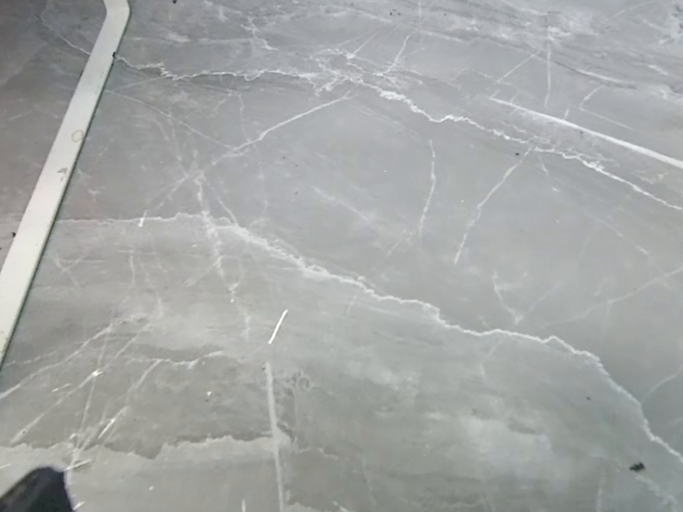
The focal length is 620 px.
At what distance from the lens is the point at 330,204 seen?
237mm

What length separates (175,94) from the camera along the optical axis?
11.07 inches

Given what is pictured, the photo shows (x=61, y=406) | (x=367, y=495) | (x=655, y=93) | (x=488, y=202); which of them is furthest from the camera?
(x=655, y=93)

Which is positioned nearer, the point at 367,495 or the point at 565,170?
the point at 367,495

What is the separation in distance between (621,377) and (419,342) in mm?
62

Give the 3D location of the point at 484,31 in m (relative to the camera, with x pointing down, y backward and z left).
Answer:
(-0.102, -0.284, -0.070)

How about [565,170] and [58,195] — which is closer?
[565,170]

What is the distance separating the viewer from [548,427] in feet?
0.60

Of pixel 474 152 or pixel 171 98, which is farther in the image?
pixel 171 98

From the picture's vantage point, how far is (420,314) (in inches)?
8.15

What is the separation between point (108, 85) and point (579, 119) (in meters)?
0.21

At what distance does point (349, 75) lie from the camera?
276 mm

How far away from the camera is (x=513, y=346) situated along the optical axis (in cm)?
19.7

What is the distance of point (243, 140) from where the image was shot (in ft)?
0.86

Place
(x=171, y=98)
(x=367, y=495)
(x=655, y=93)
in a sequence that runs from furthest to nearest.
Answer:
(x=171, y=98)
(x=655, y=93)
(x=367, y=495)

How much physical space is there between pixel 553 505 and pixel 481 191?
4.02 inches

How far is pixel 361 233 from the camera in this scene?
22.8cm

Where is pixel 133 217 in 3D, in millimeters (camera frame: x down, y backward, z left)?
(-16, -244, 77)

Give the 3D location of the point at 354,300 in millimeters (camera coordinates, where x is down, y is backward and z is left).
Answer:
(12, -213, -5)

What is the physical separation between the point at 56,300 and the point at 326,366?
3.85 inches

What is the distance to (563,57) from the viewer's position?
26.8cm

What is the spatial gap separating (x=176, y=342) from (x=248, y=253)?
0.120 ft

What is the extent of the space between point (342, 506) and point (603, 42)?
216 mm
